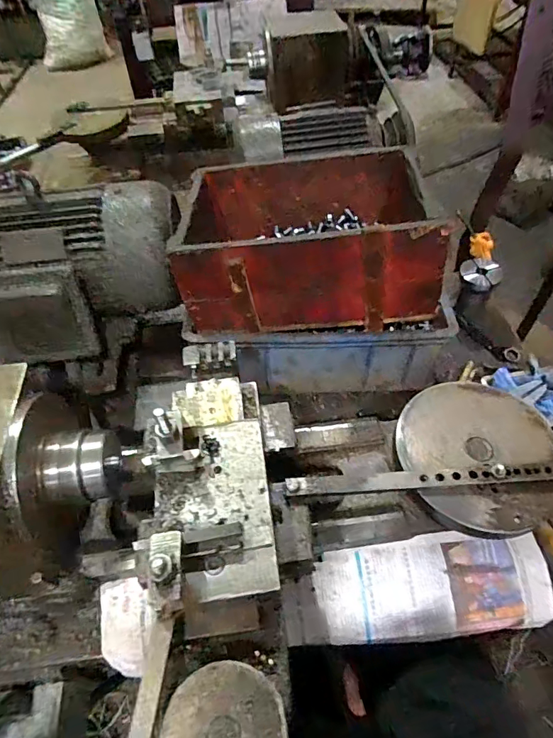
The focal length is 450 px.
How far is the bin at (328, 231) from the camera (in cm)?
67.8
